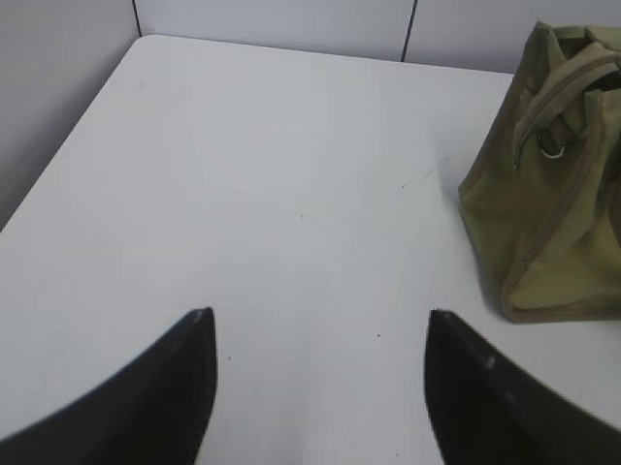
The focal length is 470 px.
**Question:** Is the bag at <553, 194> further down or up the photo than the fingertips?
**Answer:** The bag at <553, 194> is further up in the photo.

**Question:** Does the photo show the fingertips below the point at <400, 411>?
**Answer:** No.

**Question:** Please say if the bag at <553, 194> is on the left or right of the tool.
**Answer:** I'd say right.

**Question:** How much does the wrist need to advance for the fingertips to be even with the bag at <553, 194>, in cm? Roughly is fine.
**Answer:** Roughly 26cm.

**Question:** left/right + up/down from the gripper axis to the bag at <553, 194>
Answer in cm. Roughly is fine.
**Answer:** It's 19cm right and 4cm down in the gripper's frame.

